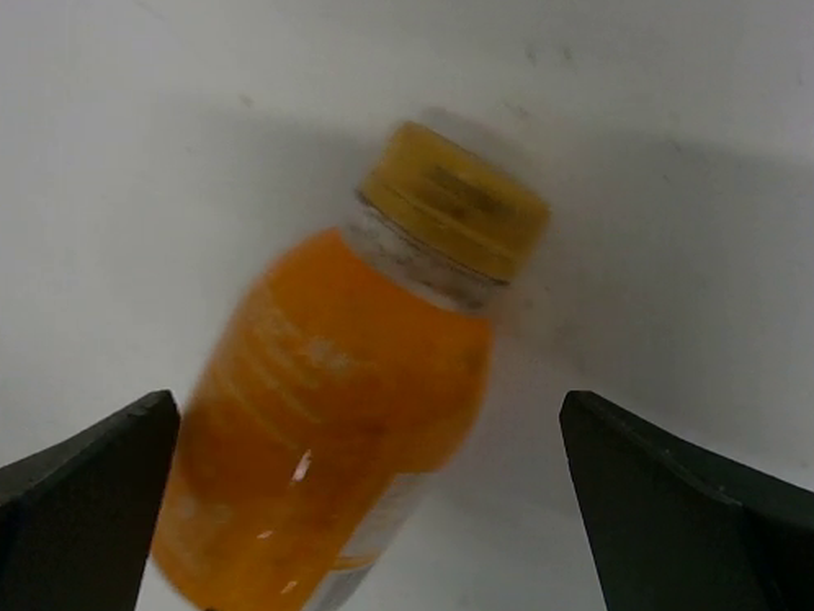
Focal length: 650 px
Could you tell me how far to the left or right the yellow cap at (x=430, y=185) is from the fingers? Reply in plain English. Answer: Best guess: 13 millimeters right.
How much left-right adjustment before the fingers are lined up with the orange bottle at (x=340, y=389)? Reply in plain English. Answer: Around 5 millimeters left.
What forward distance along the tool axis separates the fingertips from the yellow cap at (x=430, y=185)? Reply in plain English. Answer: 24 millimeters more.
